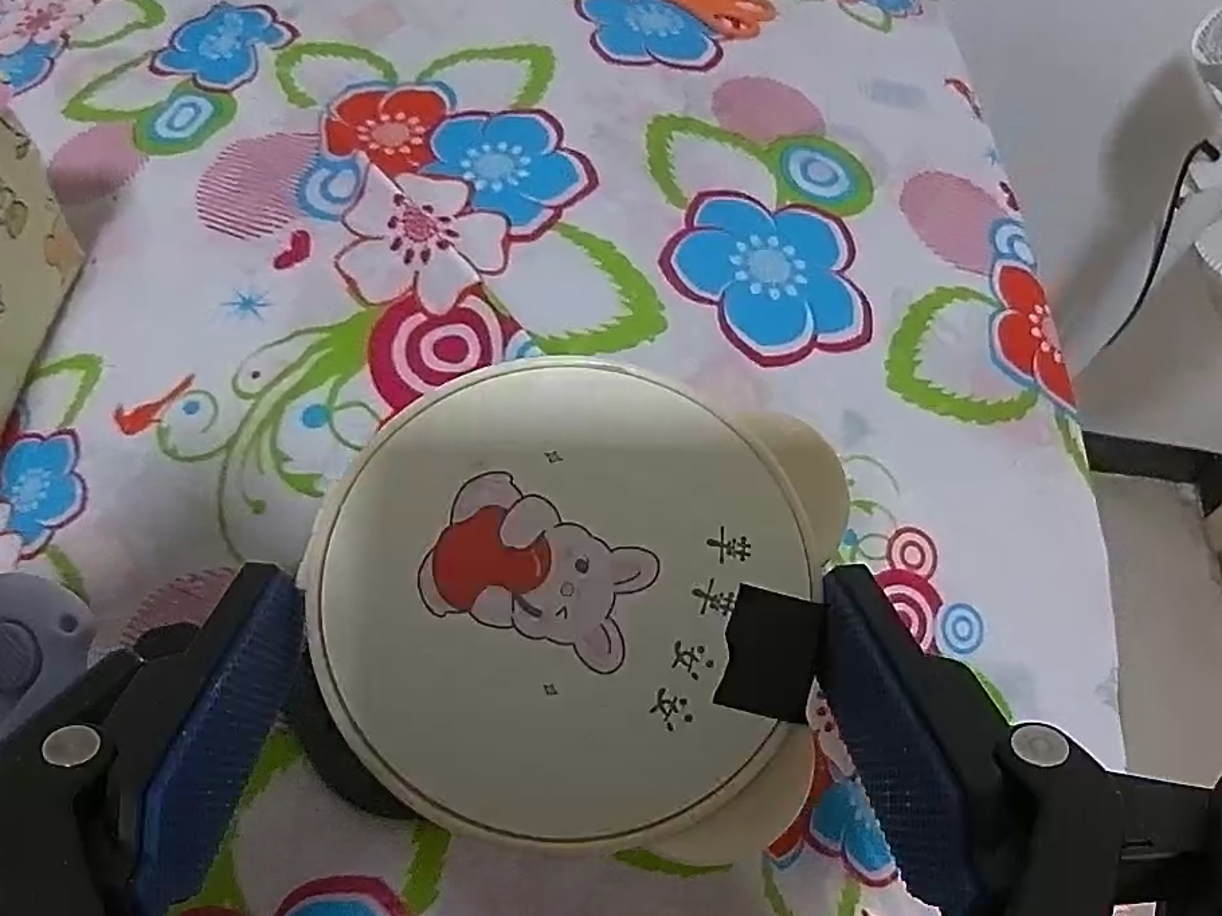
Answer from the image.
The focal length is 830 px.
The lid at 529,567 measures fifty-nine millimetres across.
Measured from the camera, the lid at 529,567 is one hundred eleven millimetres away.
